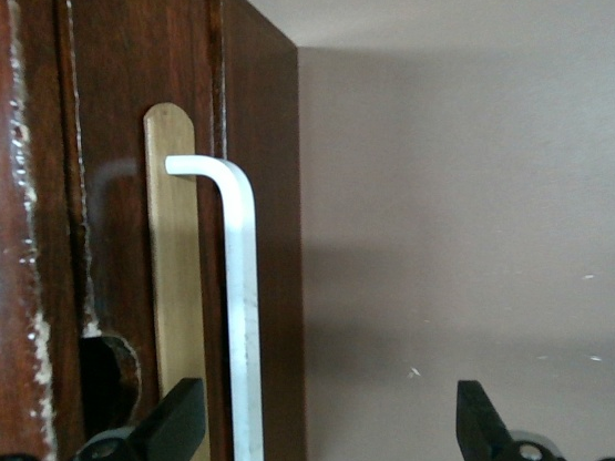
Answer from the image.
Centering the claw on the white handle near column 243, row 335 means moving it 3.2 cm left and 2.7 cm up.
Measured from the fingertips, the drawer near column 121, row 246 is 9.4 cm away.
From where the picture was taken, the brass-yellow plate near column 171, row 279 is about 16.2 cm away.
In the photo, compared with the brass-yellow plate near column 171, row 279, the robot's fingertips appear lower.
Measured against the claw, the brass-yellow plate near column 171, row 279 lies left.
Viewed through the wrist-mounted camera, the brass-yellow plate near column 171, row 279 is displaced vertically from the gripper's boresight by 4.7 cm up.
